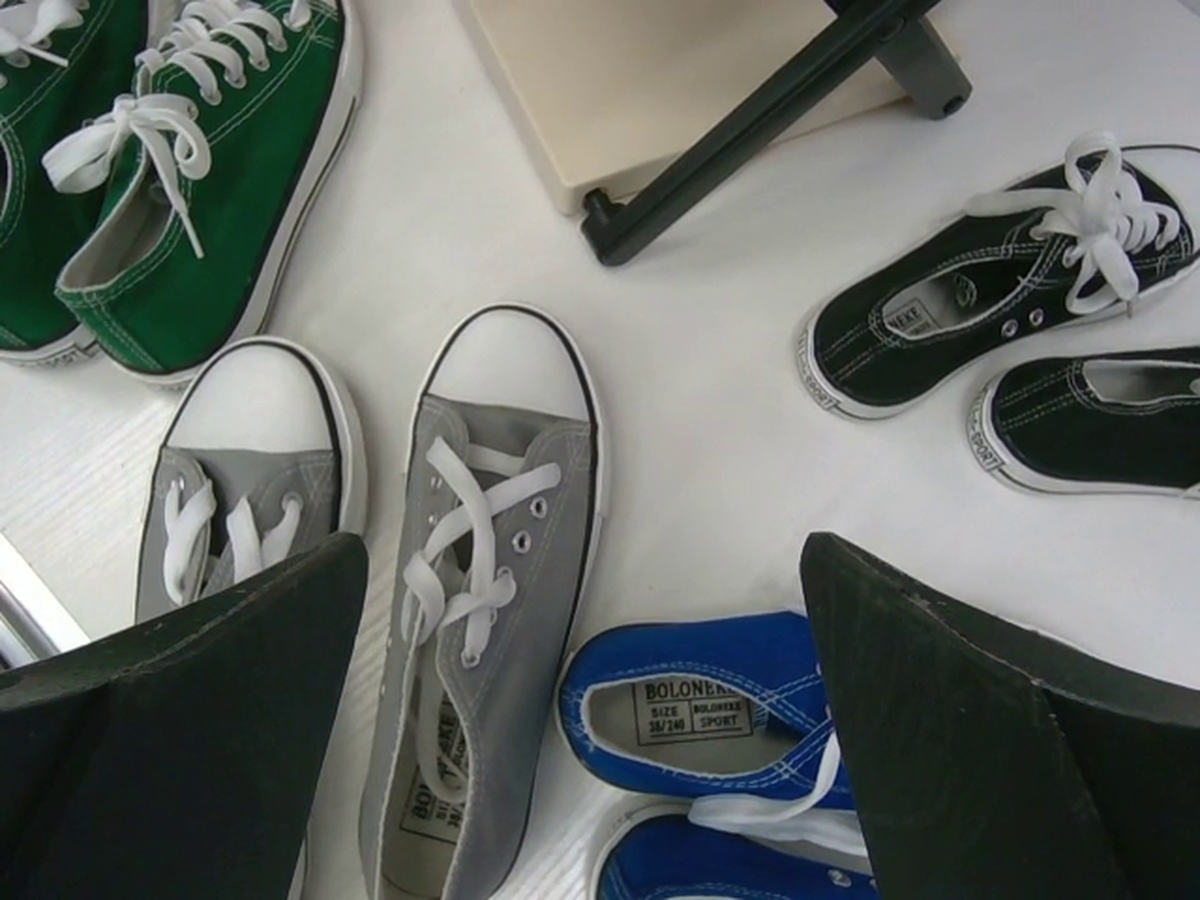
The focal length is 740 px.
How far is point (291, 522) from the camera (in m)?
0.28
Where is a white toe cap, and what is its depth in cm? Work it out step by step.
Location: (507, 357)
Endpoints: (447, 348), (575, 368)
Size in the image = sqrt((575 - 447)**2 + (368 - 348)**2) = 130 px
True size ~ 5.6 cm
Depth = focal length * true size / size in the image = 740 * 5.6 / 130 = 31.9 cm
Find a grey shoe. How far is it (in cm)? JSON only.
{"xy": [507, 426], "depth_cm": 30.3}
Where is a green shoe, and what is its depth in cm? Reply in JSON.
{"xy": [239, 111], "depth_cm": 32.6}
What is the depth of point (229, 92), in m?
0.32
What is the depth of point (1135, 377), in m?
0.33
